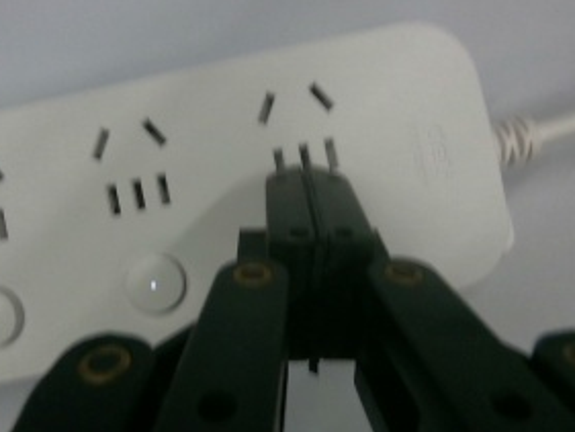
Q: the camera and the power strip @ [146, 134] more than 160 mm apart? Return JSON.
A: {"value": false}
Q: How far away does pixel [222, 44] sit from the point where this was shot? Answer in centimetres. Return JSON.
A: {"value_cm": 14.2}
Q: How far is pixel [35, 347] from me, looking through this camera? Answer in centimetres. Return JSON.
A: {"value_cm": 10.7}
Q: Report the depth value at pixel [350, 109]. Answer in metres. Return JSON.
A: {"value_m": 0.111}
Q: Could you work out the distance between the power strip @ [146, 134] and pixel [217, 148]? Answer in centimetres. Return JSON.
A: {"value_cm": 1.8}
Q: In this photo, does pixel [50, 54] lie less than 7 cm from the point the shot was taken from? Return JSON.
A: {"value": false}
